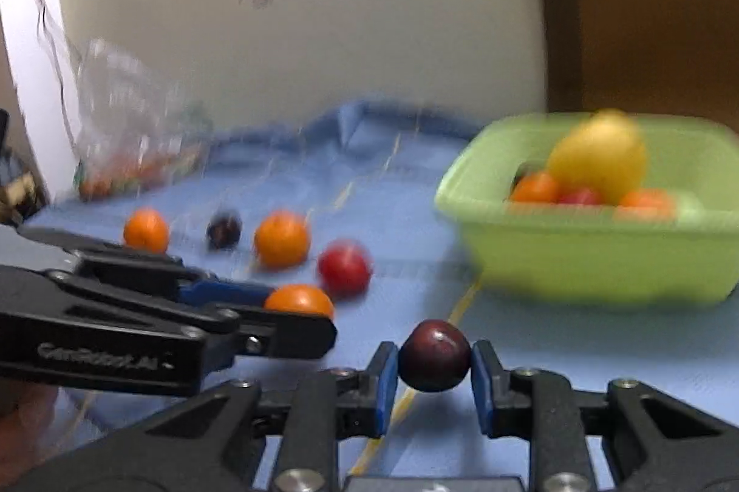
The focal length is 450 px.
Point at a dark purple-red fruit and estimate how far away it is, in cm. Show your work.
Position in the image: (435, 355)
Edges: (414, 389), (455, 327)
Span in the image = sqrt((455 - 414)**2 + (389 - 327)**2) = 74 px
True span ~ 2.5 cm
Distance from the camera = focal length * true span / span in the image = 450 * 2.5 / 74 = 15.2 cm
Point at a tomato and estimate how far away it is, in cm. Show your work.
Position in the image: (343, 264)
Edges: (340, 241), (348, 296)
Span in the image = sqrt((348 - 340)**2 + (296 - 241)**2) = 56 px
True span ~ 3.1 cm
Distance from the camera = focal length * true span / span in the image = 450 * 3.1 / 56 = 24.9 cm
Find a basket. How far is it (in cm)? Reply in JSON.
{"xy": [563, 253], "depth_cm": 19.3}
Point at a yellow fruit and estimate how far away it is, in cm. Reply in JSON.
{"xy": [603, 155], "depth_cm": 24.3}
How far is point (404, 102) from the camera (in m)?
0.52
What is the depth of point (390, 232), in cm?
31.3
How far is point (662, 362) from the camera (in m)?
0.17
